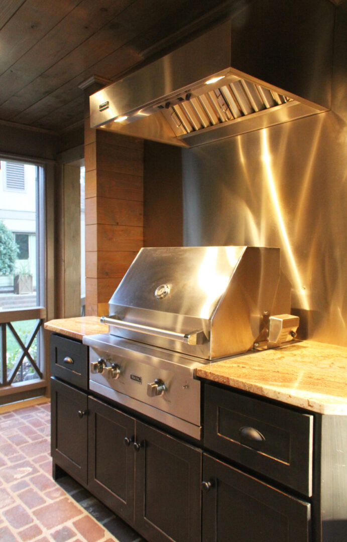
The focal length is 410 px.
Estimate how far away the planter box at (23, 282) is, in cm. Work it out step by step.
Edge pixels: (23, 273), (23, 294)
Actual size ≈ 17.9 cm
Size in pixels = 294 - 273 = 21 px
Distance = focal length * actual size / size in pixels = 410 * 17.9 / 21 = 349.5 cm
